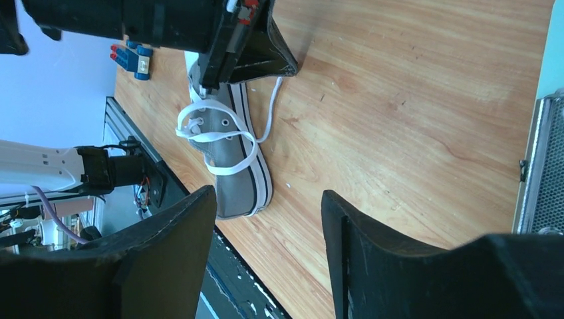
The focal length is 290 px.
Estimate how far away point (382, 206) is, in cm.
24.5
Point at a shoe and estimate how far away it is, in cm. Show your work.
Pixel: (218, 132)
Edge pixels: (176, 133), (263, 140)
Size in the image = sqrt((263 - 176)**2 + (140 - 133)**2) = 87 px
Real size ~ 9.9 cm
Distance from the camera = focal length * real size / size in the image = 290 * 9.9 / 87 = 33.0 cm
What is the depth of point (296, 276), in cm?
32.2
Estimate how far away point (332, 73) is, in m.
0.272
